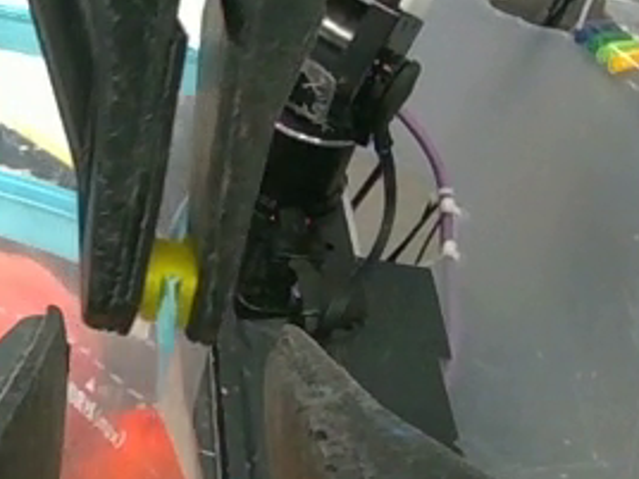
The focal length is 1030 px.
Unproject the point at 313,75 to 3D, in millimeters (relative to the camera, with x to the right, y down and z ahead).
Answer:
(-5, -79, 501)

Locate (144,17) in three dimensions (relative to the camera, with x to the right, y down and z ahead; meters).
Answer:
(-0.025, -0.031, 0.142)

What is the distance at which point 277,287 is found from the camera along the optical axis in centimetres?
54.4

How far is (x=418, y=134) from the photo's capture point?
65.0cm

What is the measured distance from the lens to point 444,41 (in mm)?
774

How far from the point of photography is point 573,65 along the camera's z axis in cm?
80.4

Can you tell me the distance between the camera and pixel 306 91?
0.505 metres

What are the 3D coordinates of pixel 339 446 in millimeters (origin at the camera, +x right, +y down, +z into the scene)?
(1, 19, 98)

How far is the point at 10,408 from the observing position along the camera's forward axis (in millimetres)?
106

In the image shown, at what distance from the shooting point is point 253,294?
0.538 m

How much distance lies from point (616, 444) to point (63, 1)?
445 millimetres

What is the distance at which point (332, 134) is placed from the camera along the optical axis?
530 millimetres

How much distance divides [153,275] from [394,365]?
389 mm

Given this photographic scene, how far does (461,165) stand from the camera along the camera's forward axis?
676 millimetres
